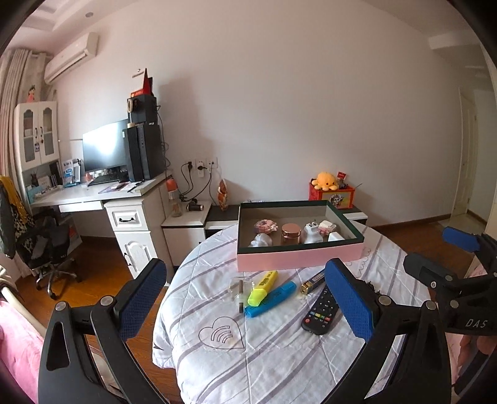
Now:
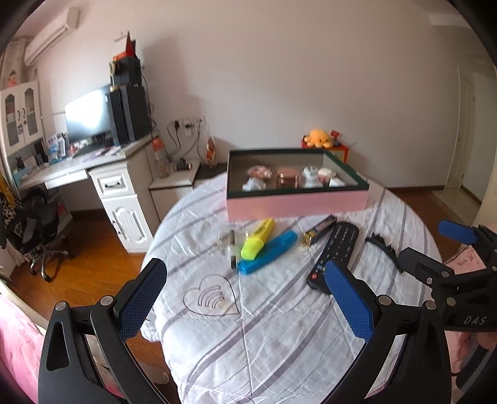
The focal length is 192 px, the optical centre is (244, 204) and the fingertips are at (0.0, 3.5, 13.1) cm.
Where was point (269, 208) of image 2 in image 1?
[273, 262]
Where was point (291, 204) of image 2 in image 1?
[293, 258]
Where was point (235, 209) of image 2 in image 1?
[244, 262]
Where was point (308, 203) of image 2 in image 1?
[308, 256]
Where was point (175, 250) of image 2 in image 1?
[191, 294]
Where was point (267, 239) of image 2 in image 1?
[270, 289]
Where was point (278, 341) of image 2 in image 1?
[274, 370]
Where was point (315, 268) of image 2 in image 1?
[308, 314]
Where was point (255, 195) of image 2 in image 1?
[262, 252]
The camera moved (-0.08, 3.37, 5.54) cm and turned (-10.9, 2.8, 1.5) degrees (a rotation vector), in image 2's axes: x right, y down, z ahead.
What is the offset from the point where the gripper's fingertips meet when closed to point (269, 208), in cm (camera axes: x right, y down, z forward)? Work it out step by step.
Same point in image 1: (273, 262)
Lens distortion: too large to triangulate
Depth ≈ 32.6 cm
Right of the camera = (x − centre x) × depth / focal length = (269 − 244) × 32.6 / 192 = 4.2 cm
Down from the camera = (y − centre y) × depth / focal length = (208 − 204) × 32.6 / 192 = 0.7 cm
From the fingertips = (right, down, depth) − fingertips = (4.2, 0.7, 32.6) − (0.0, 3.5, 13.1) = (4.2, -2.8, 19.5) cm
Is that point where the fingertips would close? no
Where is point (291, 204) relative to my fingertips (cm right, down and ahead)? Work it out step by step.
Same point in image 1: (293, 258)
Lens distortion: too large to triangulate
Depth ≈ 32.3 cm
Right of the camera ≈ 8.1 cm
Down from the camera ≈ 0.0 cm
From the fingertips = (right, down, depth) − fingertips = (8.1, 0.0, 32.3) − (0.0, 3.5, 13.1) = (8.1, -3.5, 19.2) cm
Is that point where the fingertips would close? no
